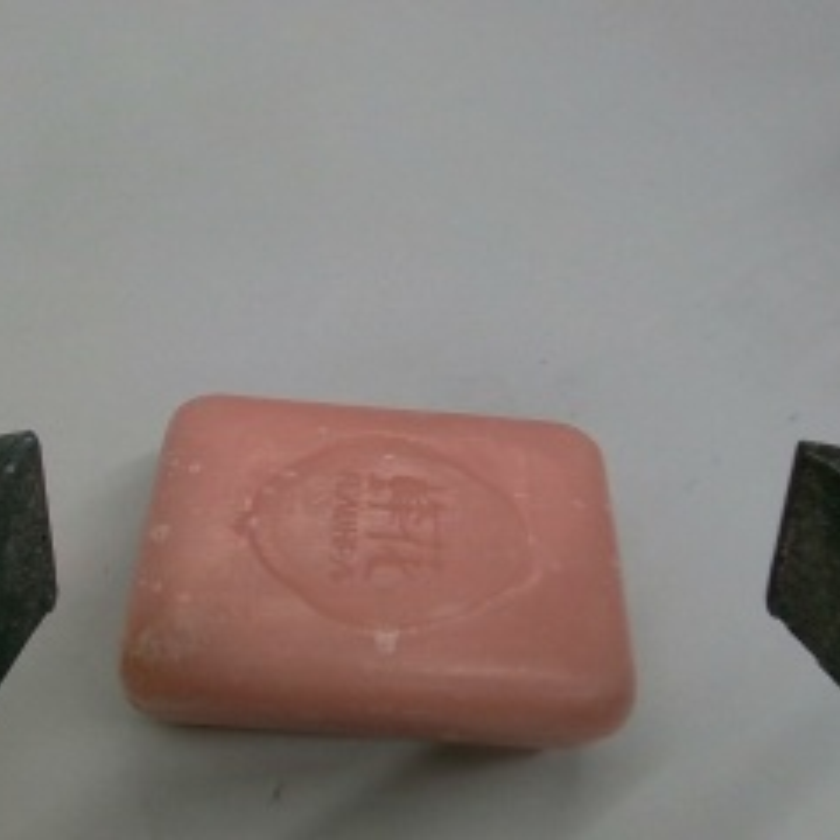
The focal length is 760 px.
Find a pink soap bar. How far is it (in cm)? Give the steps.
Pixel: (379, 568)
Edge pixels: (140, 555), (618, 587)
Size in the image = √((618 − 140)² + (587 − 555)²) = 479 px
Actual size ≈ 7.3 cm
Distance from the camera = focal length × actual size ÷ size in the image = 760 × 7.3 ÷ 479 = 11.6 cm
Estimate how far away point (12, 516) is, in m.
0.09
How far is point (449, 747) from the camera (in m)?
0.13
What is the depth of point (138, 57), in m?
0.24
